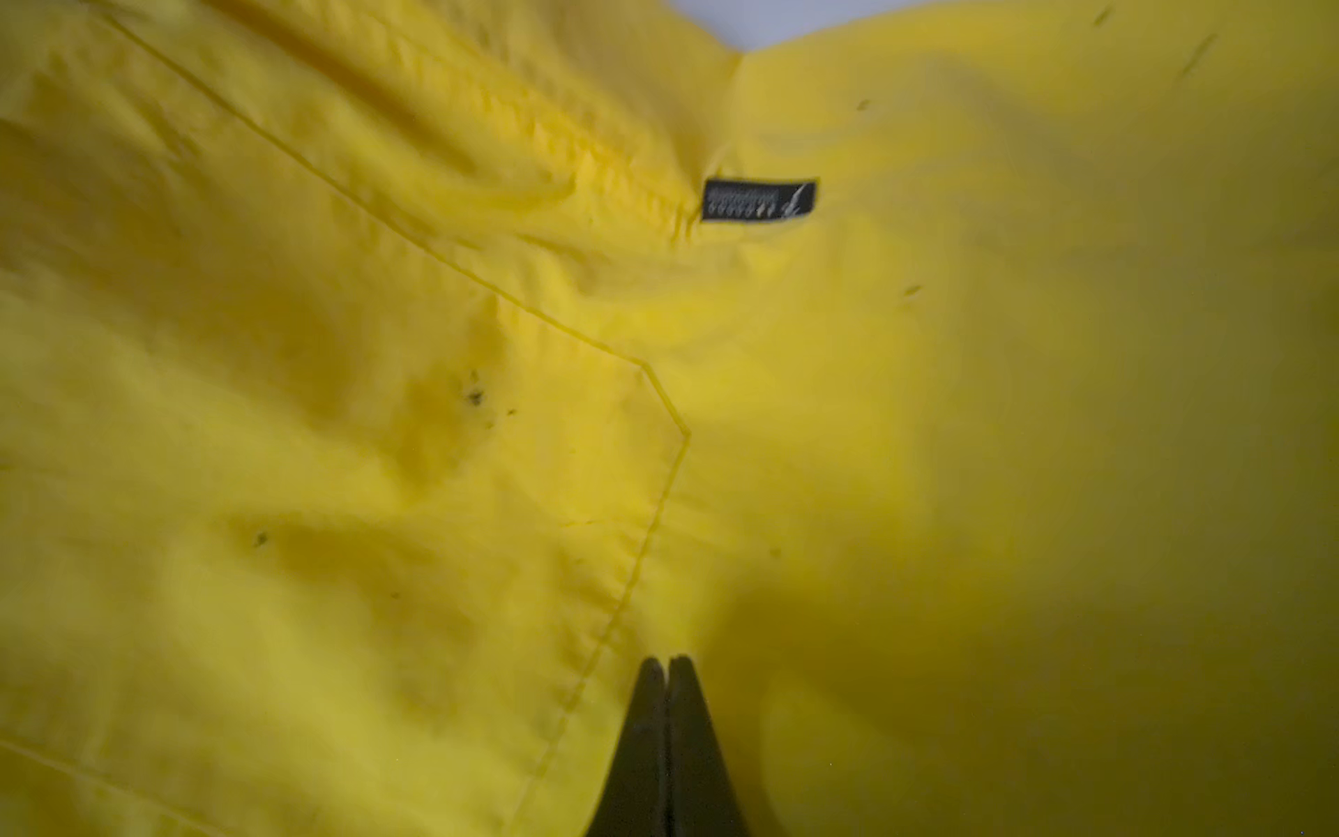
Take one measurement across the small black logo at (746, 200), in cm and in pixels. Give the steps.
Real size ~ 3.4 cm
Opposite edges: (703, 200), (815, 202)
Size in the image = sqrt((815 - 703)**2 + (202 - 200)**2) = 112 px
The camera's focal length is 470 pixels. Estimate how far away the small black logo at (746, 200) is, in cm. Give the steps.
Depth = focal length * real size / size in the image = 470 * 3.4 / 112 = 14.3 cm
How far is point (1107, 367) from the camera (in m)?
0.107
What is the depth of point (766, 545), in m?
0.120
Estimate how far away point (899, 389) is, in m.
0.115
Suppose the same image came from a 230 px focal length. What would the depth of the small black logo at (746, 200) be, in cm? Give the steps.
Depth = focal length * real size / size in the image = 230 * 3.4 / 112 = 7.0 cm
